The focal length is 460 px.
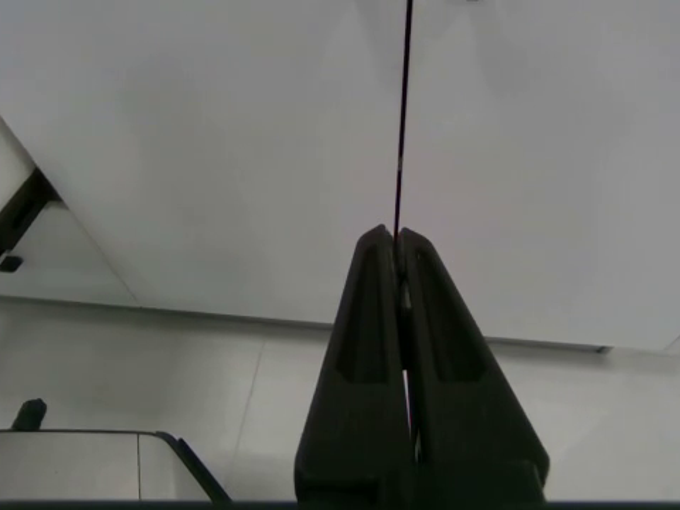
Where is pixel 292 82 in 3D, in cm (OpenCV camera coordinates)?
(-3.6, -13.1, 35.7)

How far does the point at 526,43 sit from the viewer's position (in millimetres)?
303

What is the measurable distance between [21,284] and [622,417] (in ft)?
2.922

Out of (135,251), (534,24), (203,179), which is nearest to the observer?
(534,24)

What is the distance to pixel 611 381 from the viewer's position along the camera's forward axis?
0.680m

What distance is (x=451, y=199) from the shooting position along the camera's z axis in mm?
421

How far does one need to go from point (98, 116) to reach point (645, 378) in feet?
2.579

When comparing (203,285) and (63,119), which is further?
(203,285)

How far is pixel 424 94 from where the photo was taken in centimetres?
34.4

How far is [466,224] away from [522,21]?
0.192m

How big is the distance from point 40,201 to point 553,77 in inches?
20.58

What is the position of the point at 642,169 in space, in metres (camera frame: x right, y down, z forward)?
(0.244, -0.069, 0.362)

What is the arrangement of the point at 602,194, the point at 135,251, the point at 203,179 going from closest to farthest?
the point at 602,194
the point at 203,179
the point at 135,251

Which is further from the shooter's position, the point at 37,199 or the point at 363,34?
the point at 37,199

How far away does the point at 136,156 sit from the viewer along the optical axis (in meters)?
0.451

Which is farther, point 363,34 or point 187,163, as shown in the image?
point 187,163

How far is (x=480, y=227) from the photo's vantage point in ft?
1.453

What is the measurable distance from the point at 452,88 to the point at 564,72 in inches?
3.01

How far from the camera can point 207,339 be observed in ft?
2.521

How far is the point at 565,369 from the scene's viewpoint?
69.6 centimetres

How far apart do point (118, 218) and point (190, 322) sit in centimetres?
29.8

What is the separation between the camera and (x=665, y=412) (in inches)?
25.53

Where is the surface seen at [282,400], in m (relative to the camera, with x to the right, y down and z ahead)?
(-0.085, 0.217, 0.697)
